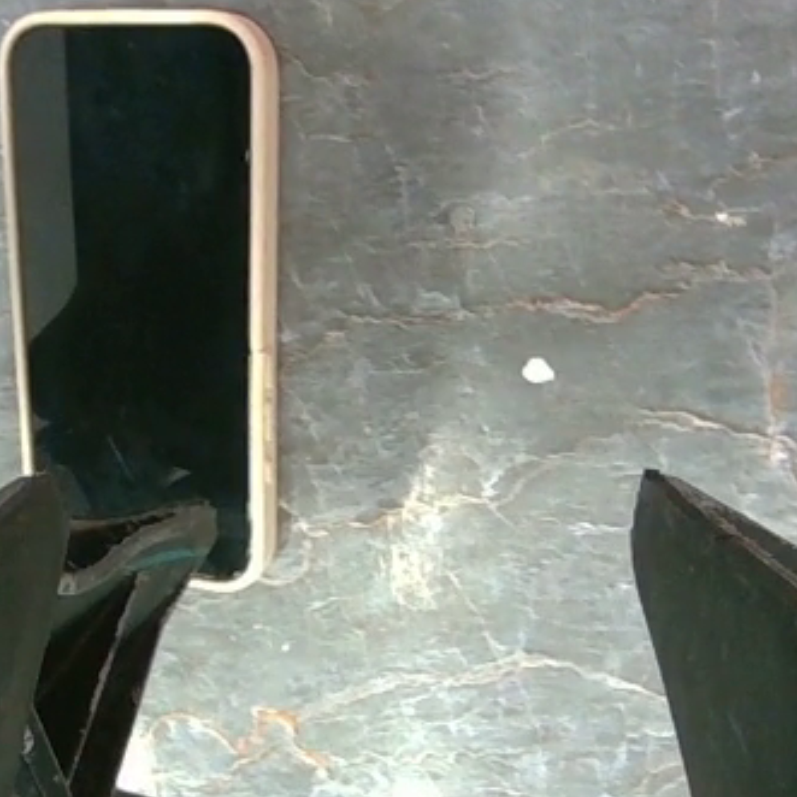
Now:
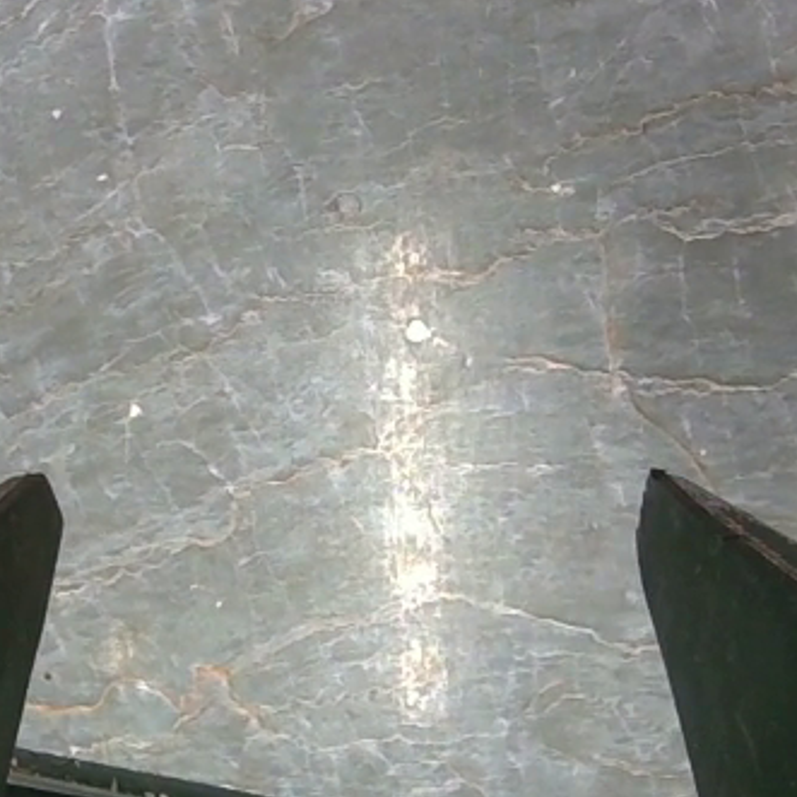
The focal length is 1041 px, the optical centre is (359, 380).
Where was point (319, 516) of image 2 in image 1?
[407, 565]
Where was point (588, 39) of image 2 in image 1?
[780, 38]
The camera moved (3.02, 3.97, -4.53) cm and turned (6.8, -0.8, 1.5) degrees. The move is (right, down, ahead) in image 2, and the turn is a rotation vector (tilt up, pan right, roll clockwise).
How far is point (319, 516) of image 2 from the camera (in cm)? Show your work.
In image 1: (407, 565)
Lens distortion: small
With the camera's turn undone = (407, 565) rotated by (-6.8, 0.8, -1.5) degrees = (430, 694)
Shift in y = 694 - 516 = 178 px
Pixels from centre = 694 - 380 = 314 px
Depth = (focal length * move down - pixels from centre * move ahead) / shift = (1041 * 3.97 - 314 * (-4.53)) / 178 = (4132.77 - (-1422.42)) / 178 = 5555.19 / 178 = 31.2 cm
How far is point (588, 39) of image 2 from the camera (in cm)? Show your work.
In image 1: (780, 38)
Lens distortion: small
With the camera's turn undone = (780, 38) rotated by (-6.8, 0.8, -1.5) degrees = (776, 158)
Shift in x = 776 - 588 = 188 px
Pixels from centre = 776 - 359 = 417 px
Depth = (focal length * move right - pixels from centre * move ahead) / shift = (1041 * 3.02 - 417 * (-4.53)) / 188 = (3143.82 - (-1889.01)) / 188 = 5032.83 / 188 = 26.8 cm
